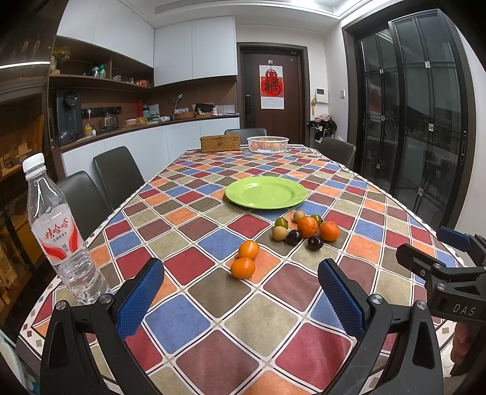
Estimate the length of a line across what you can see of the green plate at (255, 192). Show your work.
Physical size ~ 21.7 cm
Edge pixels: (225, 191), (306, 194)
Size in pixels = sqrt((306 - 225)**2 + (194 - 191)**2) = 81 px
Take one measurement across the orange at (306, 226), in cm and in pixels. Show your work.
Physical size ~ 3.7 cm
Edge pixels: (299, 232), (316, 220)
Size in pixels = sqrt((316 - 299)**2 + (232 - 220)**2) = 21 px
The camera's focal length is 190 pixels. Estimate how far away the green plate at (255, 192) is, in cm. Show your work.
Depth = focal length * physical size / size in pixels = 190 * 21.7 / 81 = 50.9 cm
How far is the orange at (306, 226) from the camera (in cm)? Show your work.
Depth = focal length * physical size / size in pixels = 190 * 3.7 / 21 = 33.5 cm
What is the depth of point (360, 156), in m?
1.796
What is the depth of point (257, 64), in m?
2.048
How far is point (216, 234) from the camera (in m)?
0.361
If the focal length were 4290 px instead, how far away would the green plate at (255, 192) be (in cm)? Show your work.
Depth = focal length * physical size / size in pixels = 4290 * 21.7 / 81 = 1149.3 cm
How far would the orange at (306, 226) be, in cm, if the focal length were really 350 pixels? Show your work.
Depth = focal length * physical size / size in pixels = 350 * 3.7 / 21 = 61.7 cm
